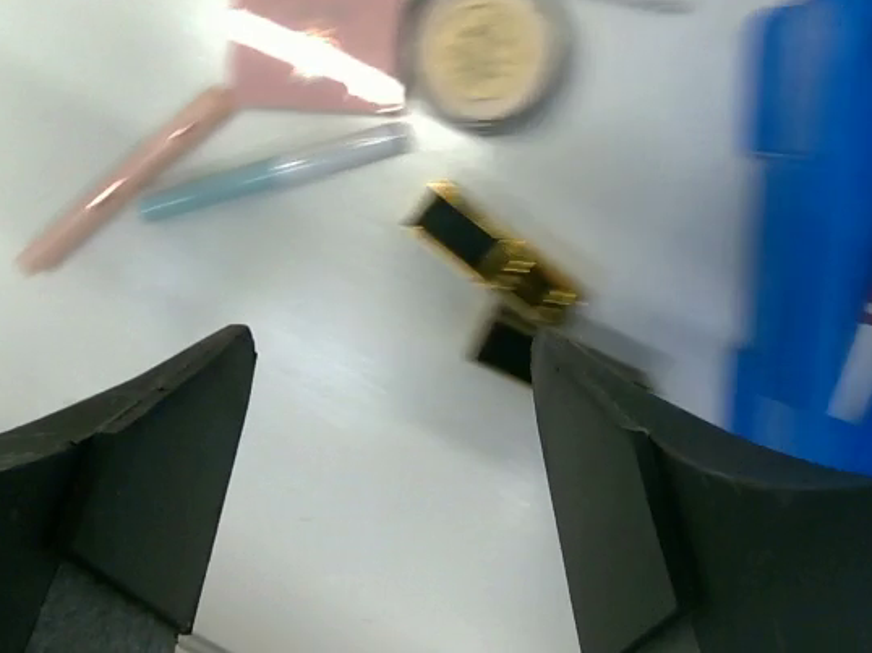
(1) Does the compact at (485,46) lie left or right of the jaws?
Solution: right
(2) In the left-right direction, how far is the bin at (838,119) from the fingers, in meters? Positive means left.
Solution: -0.127
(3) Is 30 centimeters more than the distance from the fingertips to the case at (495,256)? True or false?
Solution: True.
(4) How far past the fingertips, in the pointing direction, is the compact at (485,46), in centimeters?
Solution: 13.0
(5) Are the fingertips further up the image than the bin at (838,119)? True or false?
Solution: False.
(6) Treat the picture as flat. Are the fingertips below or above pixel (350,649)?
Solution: Above.
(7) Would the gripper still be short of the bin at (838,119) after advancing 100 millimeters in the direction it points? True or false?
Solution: False.
